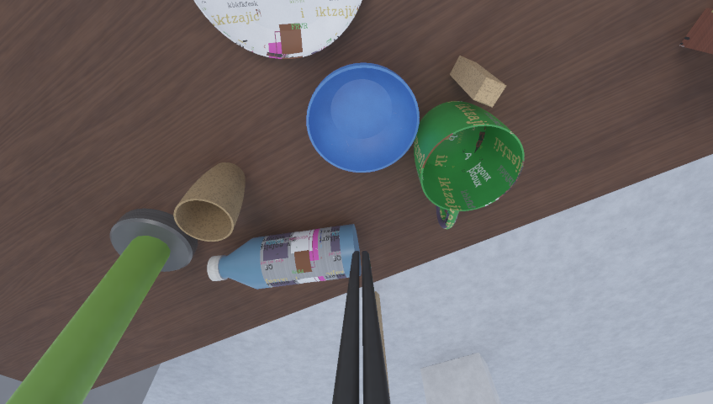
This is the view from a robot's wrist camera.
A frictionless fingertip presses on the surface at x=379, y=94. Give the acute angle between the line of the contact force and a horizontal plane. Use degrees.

90

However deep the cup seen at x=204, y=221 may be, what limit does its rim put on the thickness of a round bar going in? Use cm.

4.7

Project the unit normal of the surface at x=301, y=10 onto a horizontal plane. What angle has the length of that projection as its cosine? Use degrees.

90

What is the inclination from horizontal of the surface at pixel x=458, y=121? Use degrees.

89

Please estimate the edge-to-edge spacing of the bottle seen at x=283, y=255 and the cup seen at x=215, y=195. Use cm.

5.3

